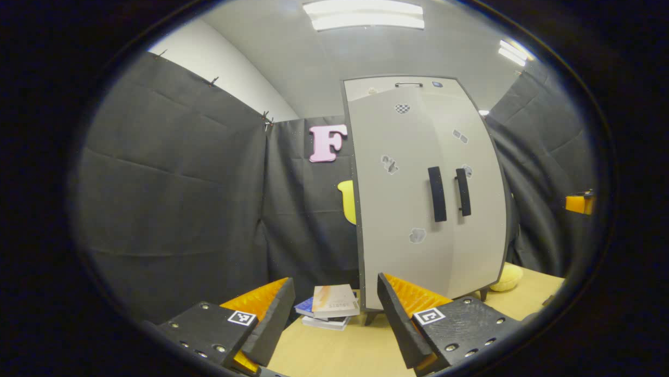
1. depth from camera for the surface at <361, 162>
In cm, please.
In this image, the depth of the surface at <361, 162> is roughly 55.3 centimetres.
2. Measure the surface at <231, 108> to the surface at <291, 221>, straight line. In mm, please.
Measured in 3D, the distance from the surface at <231, 108> to the surface at <291, 221> is 851 millimetres.
